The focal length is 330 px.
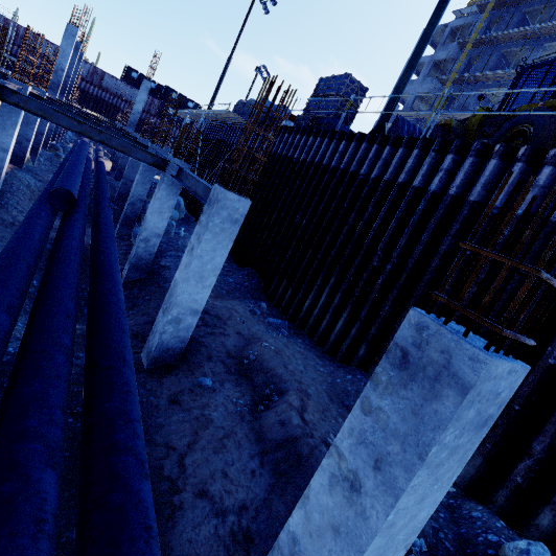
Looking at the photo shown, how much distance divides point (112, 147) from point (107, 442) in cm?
846

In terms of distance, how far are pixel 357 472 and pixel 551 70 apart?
1332 cm

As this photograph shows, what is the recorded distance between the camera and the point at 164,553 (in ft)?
13.2

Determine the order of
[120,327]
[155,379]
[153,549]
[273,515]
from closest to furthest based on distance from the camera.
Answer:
[153,549], [273,515], [120,327], [155,379]

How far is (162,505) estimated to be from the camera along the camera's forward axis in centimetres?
448

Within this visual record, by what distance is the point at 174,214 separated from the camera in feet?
59.7

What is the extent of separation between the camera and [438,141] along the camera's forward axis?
7.87 metres

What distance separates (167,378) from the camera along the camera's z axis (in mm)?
6591

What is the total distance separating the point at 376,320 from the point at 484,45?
38.7 metres

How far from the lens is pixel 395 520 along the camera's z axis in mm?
2363

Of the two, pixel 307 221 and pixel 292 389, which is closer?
pixel 292 389

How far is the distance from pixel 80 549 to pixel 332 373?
18.5 ft

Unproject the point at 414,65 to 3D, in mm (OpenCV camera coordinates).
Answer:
(4280, -6693, 10198)

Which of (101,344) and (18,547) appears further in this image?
(101,344)

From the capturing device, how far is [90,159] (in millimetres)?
21770

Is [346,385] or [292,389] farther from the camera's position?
[346,385]

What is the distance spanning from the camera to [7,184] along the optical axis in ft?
46.7

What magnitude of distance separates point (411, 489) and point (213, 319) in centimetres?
723

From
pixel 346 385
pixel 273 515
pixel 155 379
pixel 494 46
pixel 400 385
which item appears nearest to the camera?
pixel 400 385

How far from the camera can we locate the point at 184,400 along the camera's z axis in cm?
619

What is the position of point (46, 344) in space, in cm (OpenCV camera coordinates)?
(-313, 89, 453)

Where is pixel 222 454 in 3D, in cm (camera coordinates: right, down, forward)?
(-85, 265, 522)

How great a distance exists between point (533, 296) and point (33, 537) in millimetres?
3975
